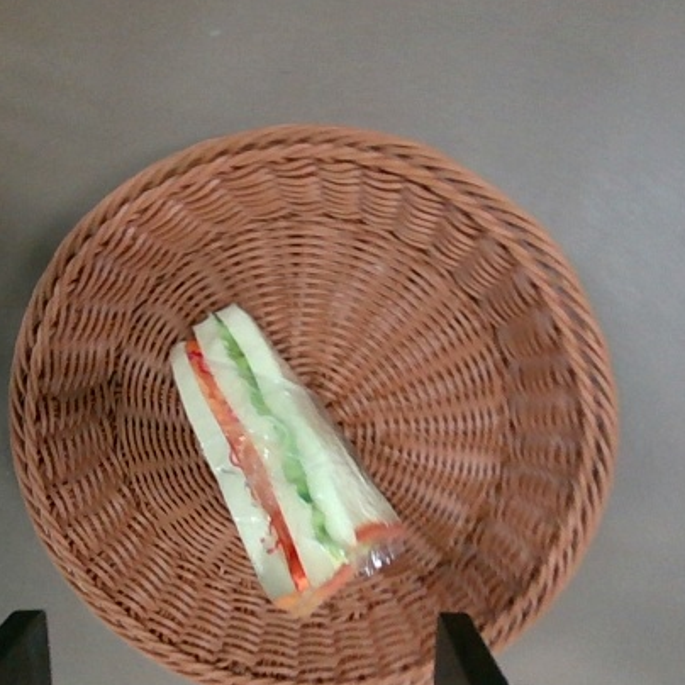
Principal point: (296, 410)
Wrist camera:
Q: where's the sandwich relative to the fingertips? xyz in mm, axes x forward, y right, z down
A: (111, 5, -31)
